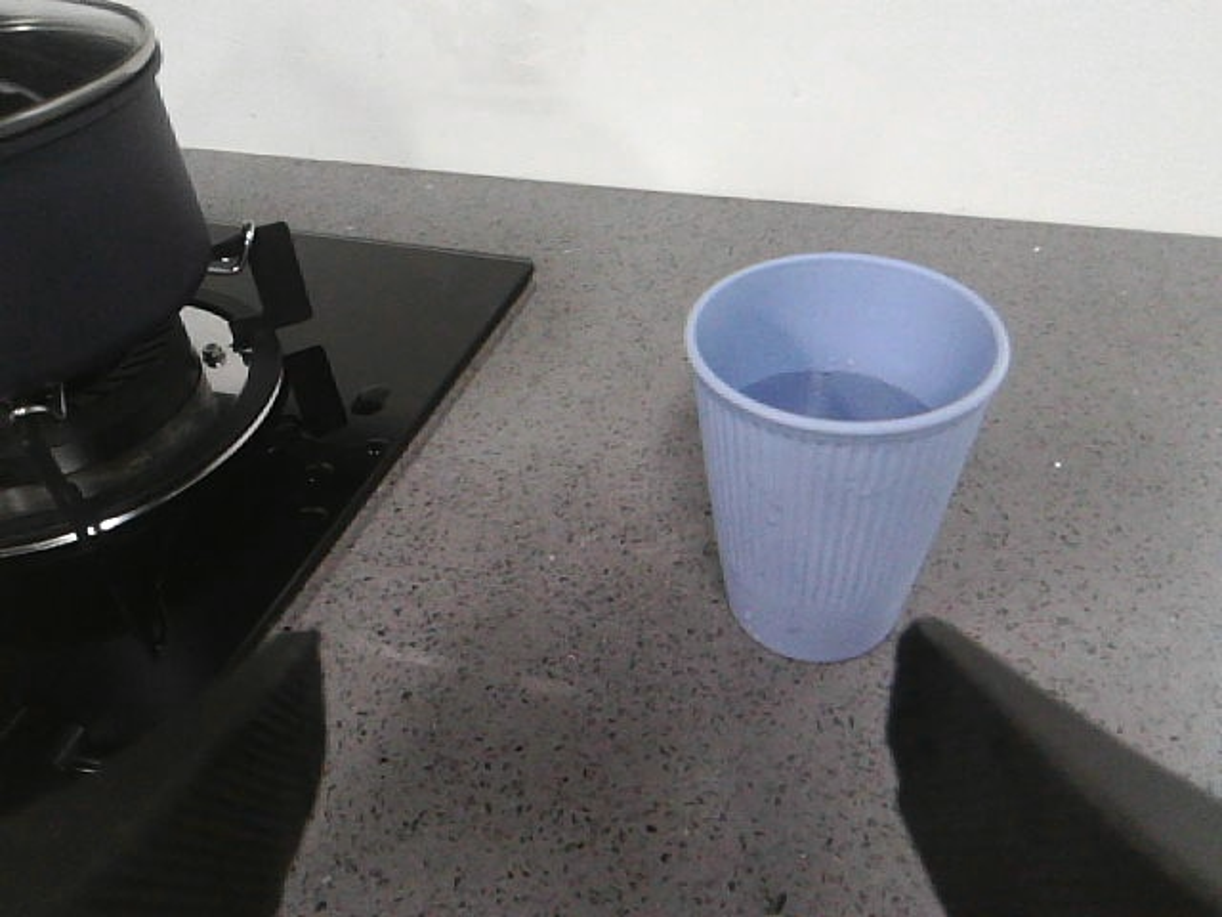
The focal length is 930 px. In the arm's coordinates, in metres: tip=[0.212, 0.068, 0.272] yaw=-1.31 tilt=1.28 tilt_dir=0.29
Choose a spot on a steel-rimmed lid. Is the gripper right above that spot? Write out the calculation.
Steel-rimmed lid: at (69, 52)
Spot straight below the gripper: below the picture
Offset right in the picture ~ -0.203 m
Offset up in the picture ~ 0.304 m
Picture right, in the arm's axes = (cos(yaw), sin(yaw)) = (cos(-1.31), sin(-1.31)) = (0.258, -0.966)
Picture up, in the arm's axes = (-sin(yaw), cos(yaw)) = (0.966, 0.258)
Move = offset right * picture right + offset up * picture up = -0.203 * (0.258, -0.966) + 0.304 * (0.966, 0.258) = (0.241, 0.275) m
New position = tip + move = (0.212, 0.068) + (0.241, 0.275) = (0.453, 0.343) m
Distance to move = sqrt(0.241**2 + 0.275**2) = 0.366 m
Lined up (within 0.02 m)? 0.366 >= 0.02, so no
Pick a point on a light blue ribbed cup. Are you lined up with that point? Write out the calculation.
Light blue ribbed cup: at (829, 501)
Spot straight below the gripper: below the picture
Offset right in the picture ~ 0.048 m
Offset up in the picture ~ 0.101 m
Picture right, in the arm's axes = (cos(yaw), sin(yaw)) = (cos(-1.31), sin(-1.31)) = (0.258, -0.966)
Picture up, in the arm's axes = (-sin(yaw), cos(yaw)) = (0.966, 0.258)
Move = offset right * picture right + offset up * picture up = 0.048 * (0.258, -0.966) + 0.101 * (0.966, 0.258) = (0.110, -0.020) m
New position = tip + move = (0.212, 0.068) + (0.110, -0.020) = (0.322, 0.048) m
Distance to move = sqrt(0.110**2 + (-0.020)**2) = 0.112 m
Lined up (within 0.02 m)? 0.112 >= 0.02, so no
